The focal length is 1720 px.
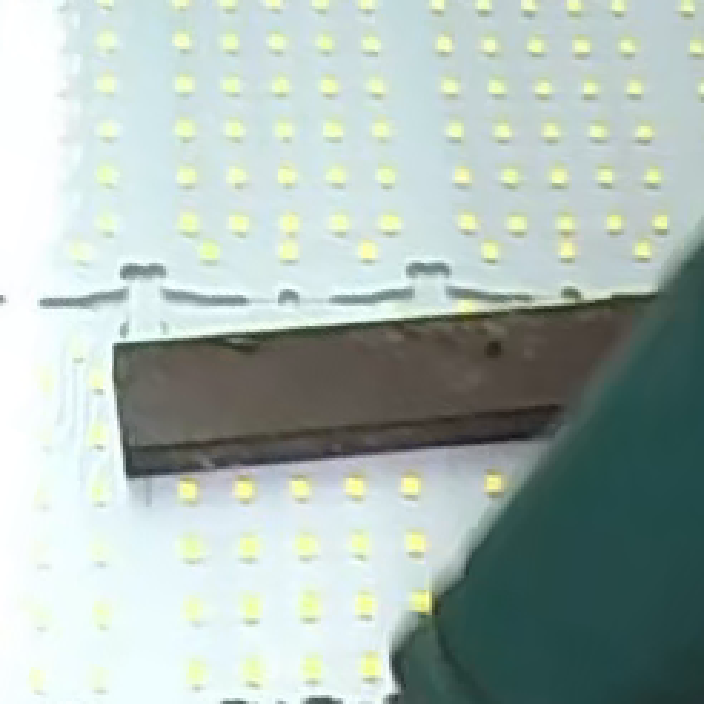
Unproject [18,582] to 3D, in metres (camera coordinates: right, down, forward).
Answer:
(-0.051, 0.035, 0.266)

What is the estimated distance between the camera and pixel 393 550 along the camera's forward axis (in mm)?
278

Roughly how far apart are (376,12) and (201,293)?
0.070m

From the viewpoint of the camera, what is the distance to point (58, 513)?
0.896 ft

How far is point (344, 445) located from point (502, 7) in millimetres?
103

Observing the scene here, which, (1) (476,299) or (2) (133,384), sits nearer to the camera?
(2) (133,384)

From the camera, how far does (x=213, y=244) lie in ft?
0.983

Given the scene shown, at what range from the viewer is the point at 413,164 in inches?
12.28

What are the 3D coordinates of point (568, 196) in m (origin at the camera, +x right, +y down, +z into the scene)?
(0.040, -0.029, 0.315)

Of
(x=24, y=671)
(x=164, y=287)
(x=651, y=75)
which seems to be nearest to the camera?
(x=24, y=671)

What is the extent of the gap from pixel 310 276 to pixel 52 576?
0.230ft

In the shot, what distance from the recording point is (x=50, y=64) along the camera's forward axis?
311 mm

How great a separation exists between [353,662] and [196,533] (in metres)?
0.032

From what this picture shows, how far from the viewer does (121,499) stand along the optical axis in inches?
10.86

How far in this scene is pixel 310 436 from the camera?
0.275 m

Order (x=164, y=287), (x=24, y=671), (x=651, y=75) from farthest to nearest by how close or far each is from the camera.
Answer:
(x=651, y=75) → (x=164, y=287) → (x=24, y=671)

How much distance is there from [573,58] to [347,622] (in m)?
0.123

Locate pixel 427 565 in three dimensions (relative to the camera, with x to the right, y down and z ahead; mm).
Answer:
(12, 34, 278)

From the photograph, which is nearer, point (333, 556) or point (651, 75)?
point (333, 556)

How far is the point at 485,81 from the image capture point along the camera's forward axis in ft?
1.062

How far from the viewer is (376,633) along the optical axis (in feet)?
0.885

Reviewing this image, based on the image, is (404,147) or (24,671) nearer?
(24,671)

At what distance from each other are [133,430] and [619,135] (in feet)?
0.367
